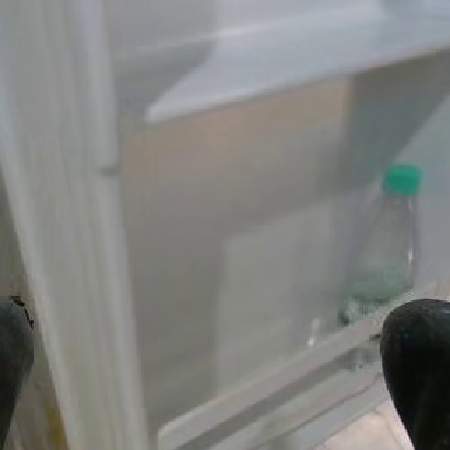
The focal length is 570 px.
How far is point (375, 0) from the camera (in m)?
0.407
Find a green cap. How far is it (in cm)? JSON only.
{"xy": [401, 178], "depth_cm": 48.3}
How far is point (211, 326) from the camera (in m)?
0.489
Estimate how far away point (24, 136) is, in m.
0.278
